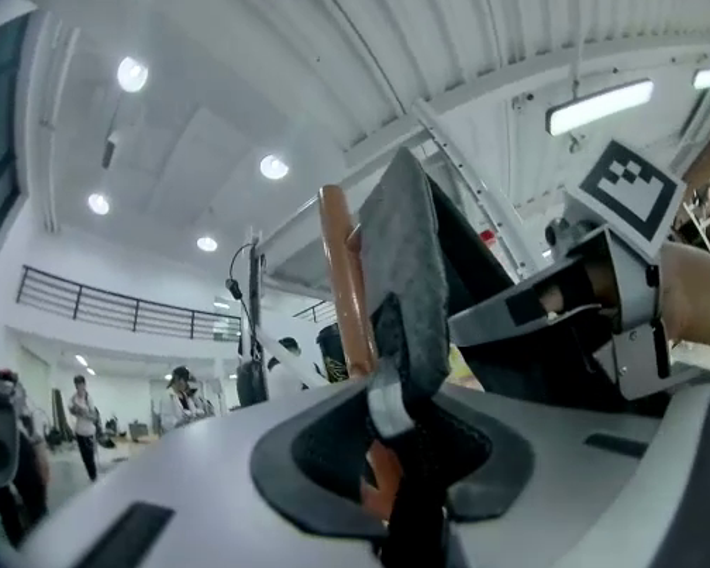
Give me the depth of the spot at pixel (488, 143). Give it in inches. A rough figure will do. Just the number.
50
When you look at this picture and think about how far things are from the camera, which would you say is nearer, the spot at pixel (296, 408) or the spot at pixel (457, 158)?
spot at pixel (296, 408)
Quick one: the spot at pixel (503, 306) nearer the lens than the spot at pixel (302, 114)?
Yes.
how far apart the spot at pixel (503, 306) and the spot at pixel (457, 398)
Give it in inches. A rough figure will do. Just the number.
3
